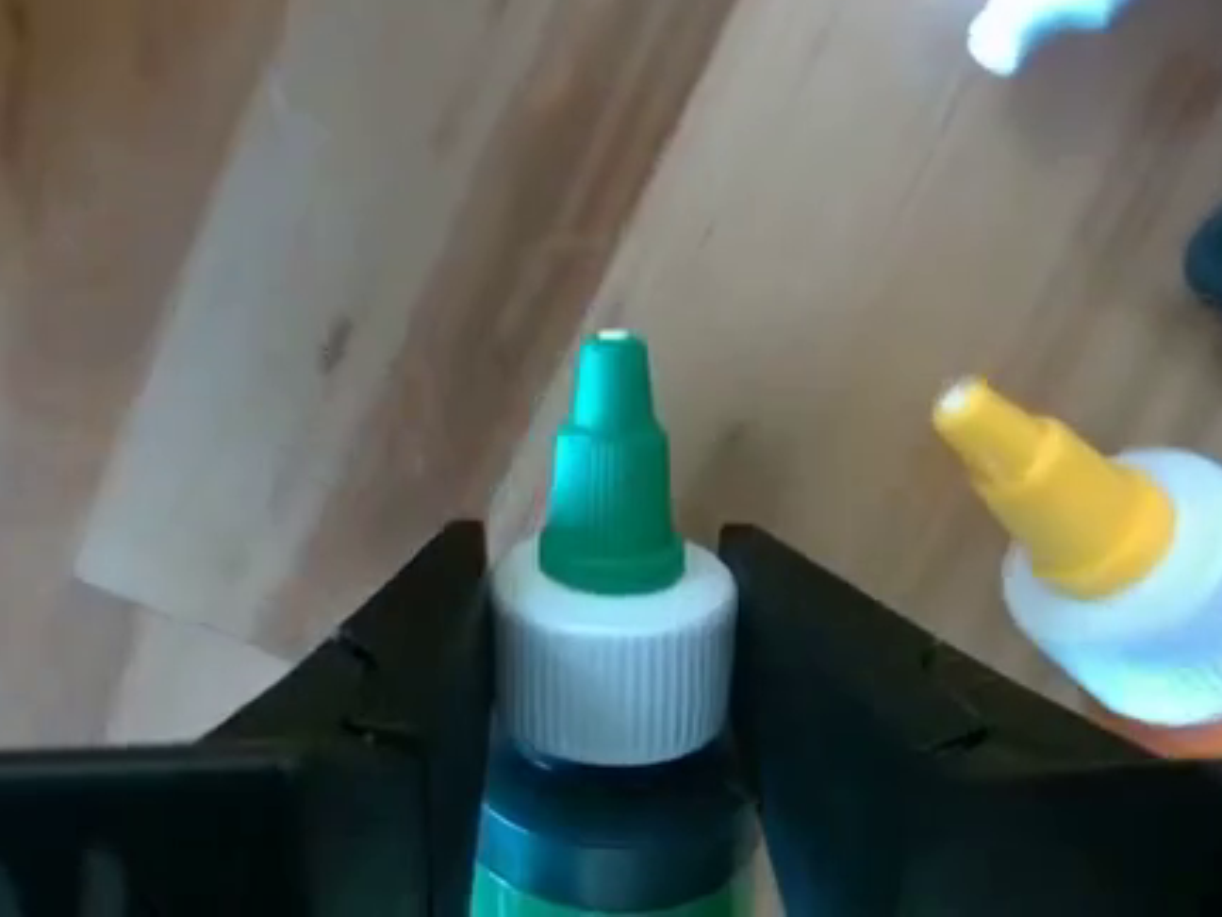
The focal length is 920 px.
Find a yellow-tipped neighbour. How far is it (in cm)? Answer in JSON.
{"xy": [1141, 564], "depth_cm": 9.1}
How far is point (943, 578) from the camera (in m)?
0.12
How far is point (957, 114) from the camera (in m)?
0.10
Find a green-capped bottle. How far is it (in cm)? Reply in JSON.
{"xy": [609, 578], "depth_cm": 9.0}
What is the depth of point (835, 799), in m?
0.07
